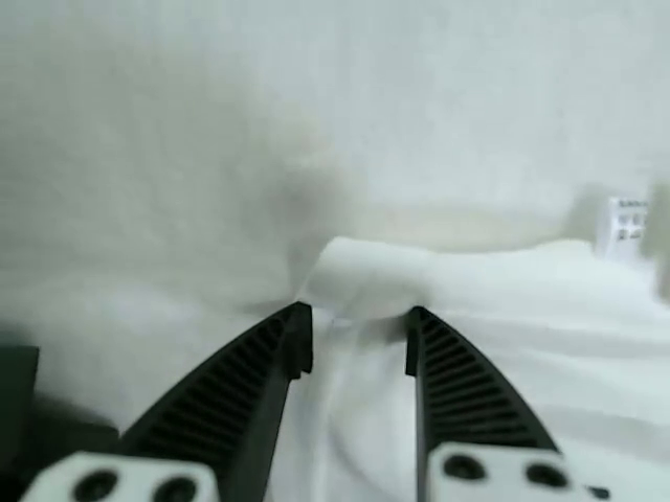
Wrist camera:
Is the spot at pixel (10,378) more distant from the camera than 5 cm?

Yep

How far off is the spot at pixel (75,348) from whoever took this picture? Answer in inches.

The distance from the camera to the spot at pixel (75,348) is 5 in.

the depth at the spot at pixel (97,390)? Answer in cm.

The distance from the camera to the spot at pixel (97,390) is 14 cm.

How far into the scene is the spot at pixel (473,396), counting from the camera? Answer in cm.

The distance between the lens and the spot at pixel (473,396) is 9 cm.

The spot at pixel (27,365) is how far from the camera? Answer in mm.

The distance between the lens and the spot at pixel (27,365) is 118 mm.

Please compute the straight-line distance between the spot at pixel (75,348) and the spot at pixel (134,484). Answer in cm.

The spot at pixel (134,484) lies at a distance from the spot at pixel (75,348) of about 8 cm.

